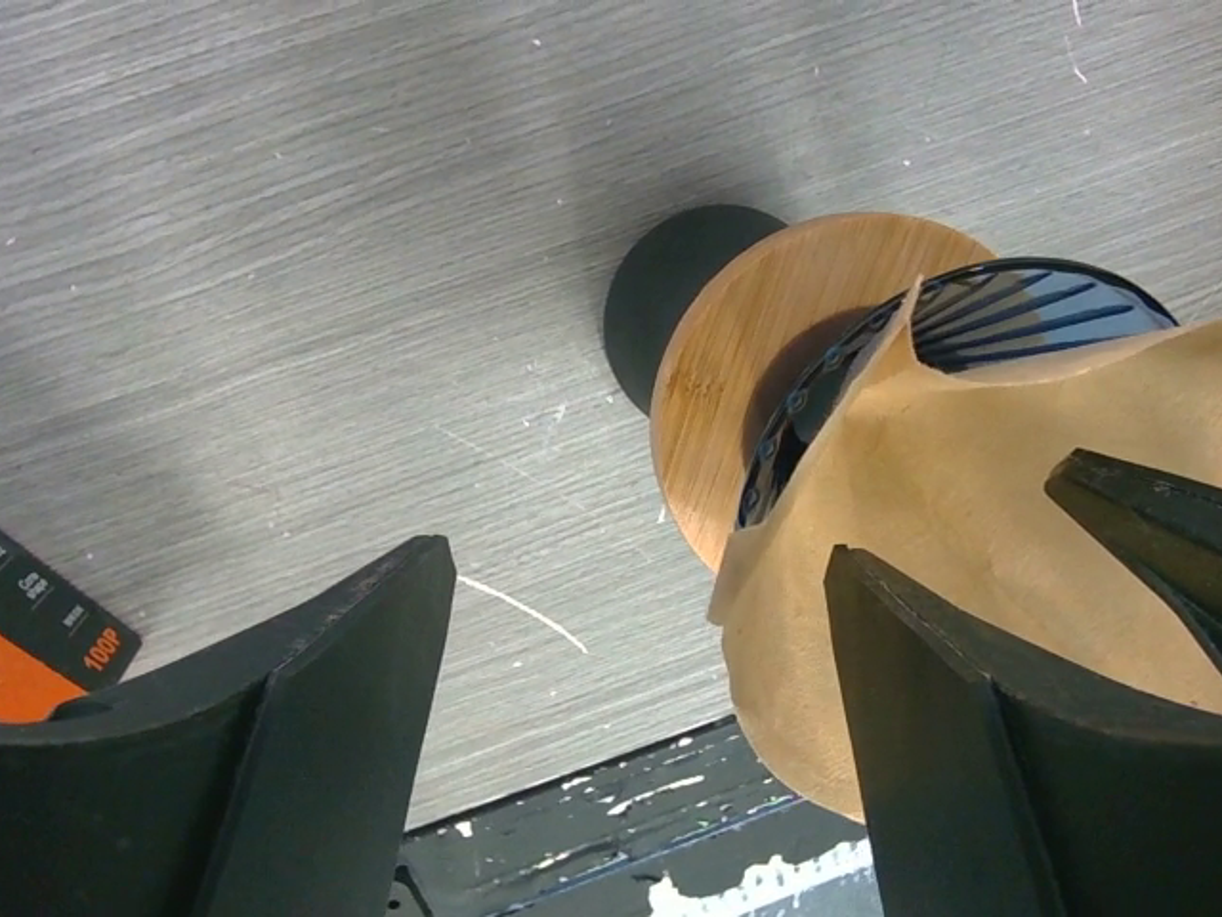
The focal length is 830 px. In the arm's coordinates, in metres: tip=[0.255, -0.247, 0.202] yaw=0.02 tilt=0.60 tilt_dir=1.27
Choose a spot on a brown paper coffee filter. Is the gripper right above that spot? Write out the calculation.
Brown paper coffee filter: at (1205, 402)
Where the gripper would land: (538, 367)
Gap right in the image ~ 0.094 m
Gap up in the image ~ 0.030 m, after correcting for the viewing angle (in raw pixels, the point is below the landing spot)
Image right, in the arm's axes = (cos(yaw), sin(yaw)) = (cos(0.02), sin(0.02)) = (1.000, 0.020)
Image up, in the arm's axes = (-sin(yaw), cos(yaw)) = (-0.020, 1.000)
Move = gap right * image right + gap up * image up = 0.094 * (1.000, 0.020) + 0.030 * (-0.020, 1.000) = (0.093, 0.032) m
Goal = tip + move = (0.255, -0.247) + (0.093, 0.032) = (0.348, -0.215) m
Distance to move = sqrt(0.093**2 + 0.032**2) = 0.098 m
Lined up (within 0.02 m)? 0.098 >= 0.02, so no
